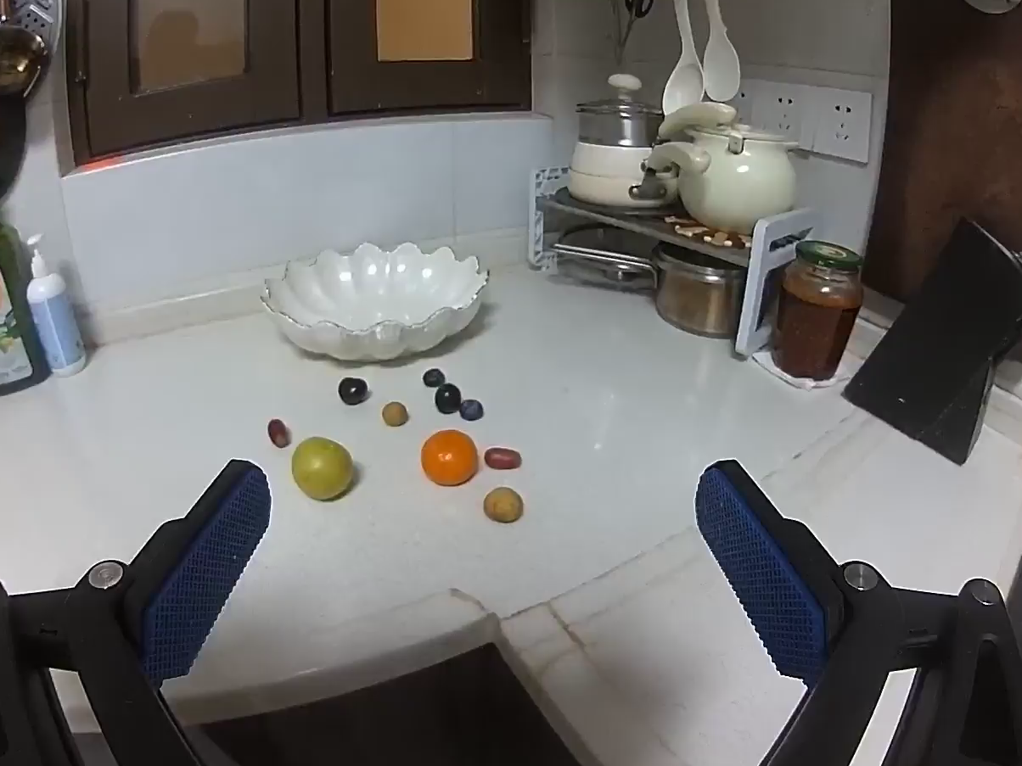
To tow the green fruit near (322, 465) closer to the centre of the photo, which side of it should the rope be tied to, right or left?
right
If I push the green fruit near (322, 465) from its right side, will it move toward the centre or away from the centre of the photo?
away from the centre
